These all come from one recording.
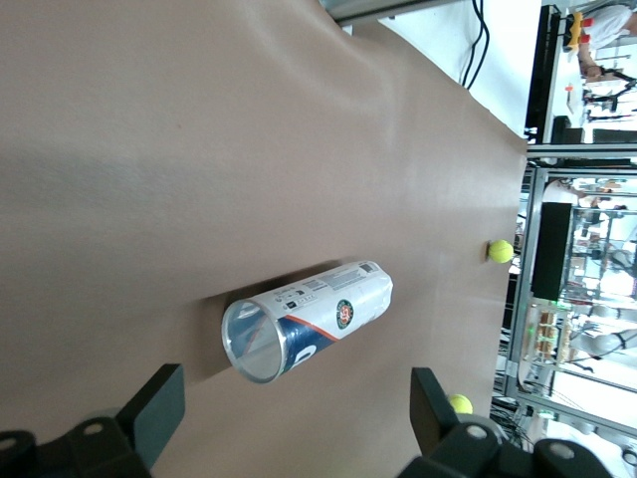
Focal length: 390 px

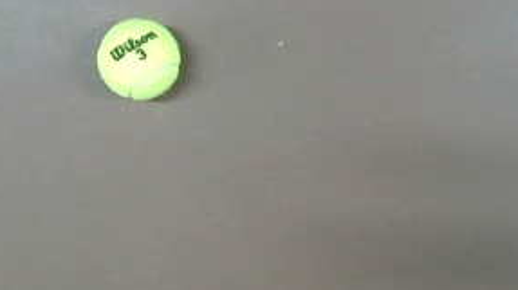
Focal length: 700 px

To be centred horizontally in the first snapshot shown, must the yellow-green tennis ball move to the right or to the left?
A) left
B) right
A)
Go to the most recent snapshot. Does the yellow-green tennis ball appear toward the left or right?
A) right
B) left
B)
